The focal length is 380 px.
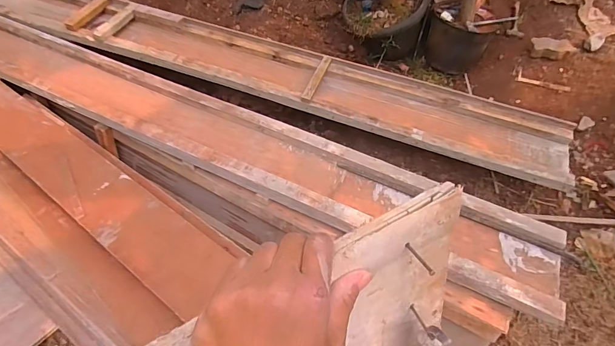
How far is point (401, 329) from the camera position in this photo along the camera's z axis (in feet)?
1.461

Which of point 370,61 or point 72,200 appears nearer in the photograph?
point 72,200

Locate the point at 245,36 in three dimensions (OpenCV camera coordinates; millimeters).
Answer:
(-313, -695, 1901)

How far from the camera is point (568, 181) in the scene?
56.35 inches

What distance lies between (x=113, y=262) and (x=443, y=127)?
4.361 ft

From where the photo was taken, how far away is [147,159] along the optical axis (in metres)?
1.738

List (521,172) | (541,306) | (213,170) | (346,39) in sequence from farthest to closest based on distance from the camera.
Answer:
(346,39) > (521,172) > (213,170) > (541,306)

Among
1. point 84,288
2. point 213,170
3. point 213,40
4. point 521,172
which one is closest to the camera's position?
point 84,288

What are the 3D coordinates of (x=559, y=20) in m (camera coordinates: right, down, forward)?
(1.543, -0.933, 2.265)

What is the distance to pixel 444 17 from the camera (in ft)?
6.987

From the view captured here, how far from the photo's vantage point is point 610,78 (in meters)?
1.988

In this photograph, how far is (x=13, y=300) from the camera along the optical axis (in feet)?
4.784

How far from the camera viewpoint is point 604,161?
1808 mm

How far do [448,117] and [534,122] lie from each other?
0.386 metres

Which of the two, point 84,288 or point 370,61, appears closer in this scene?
point 84,288

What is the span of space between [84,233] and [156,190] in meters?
0.242

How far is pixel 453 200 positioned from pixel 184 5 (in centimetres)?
257.7

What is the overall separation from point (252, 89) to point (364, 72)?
0.525m

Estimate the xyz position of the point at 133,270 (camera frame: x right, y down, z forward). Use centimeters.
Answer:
(-49.0, 27.0, 109.6)

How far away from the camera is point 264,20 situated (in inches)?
94.76

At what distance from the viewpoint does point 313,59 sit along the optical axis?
180.4cm

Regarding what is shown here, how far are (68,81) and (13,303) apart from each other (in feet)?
2.895
